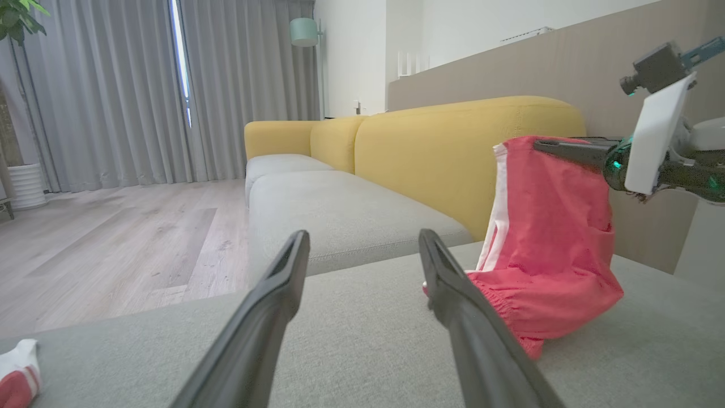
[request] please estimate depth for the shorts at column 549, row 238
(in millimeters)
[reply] 304 millimeters
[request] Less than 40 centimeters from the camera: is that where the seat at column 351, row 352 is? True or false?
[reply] true
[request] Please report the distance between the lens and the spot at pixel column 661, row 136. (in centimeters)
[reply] 19.0 centimeters
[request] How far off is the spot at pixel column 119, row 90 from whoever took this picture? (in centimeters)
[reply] 274.9 centimeters
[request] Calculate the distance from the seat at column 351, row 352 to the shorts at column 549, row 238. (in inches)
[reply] 9.7 inches
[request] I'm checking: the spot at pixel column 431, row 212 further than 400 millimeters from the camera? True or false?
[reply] true
